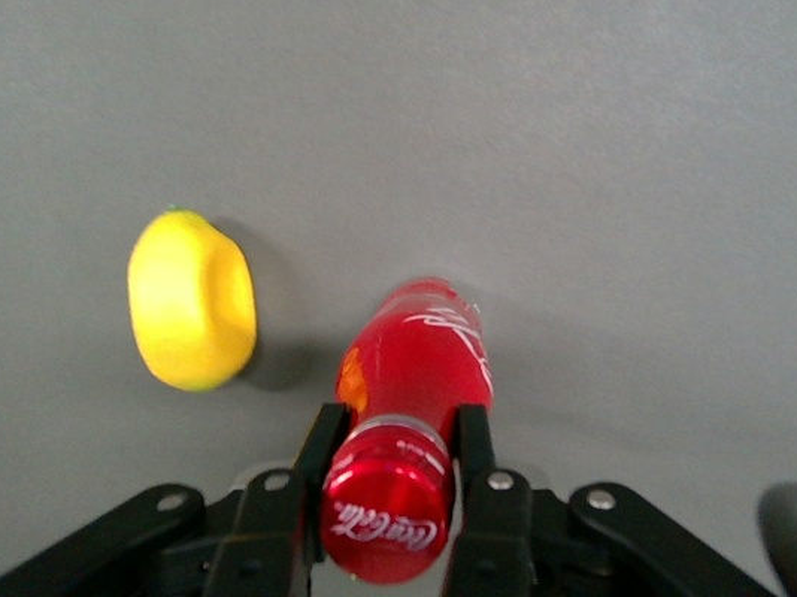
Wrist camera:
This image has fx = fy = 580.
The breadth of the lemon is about 54 millimeters.
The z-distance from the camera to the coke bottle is 149 millimeters.
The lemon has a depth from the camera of 241 millimeters.
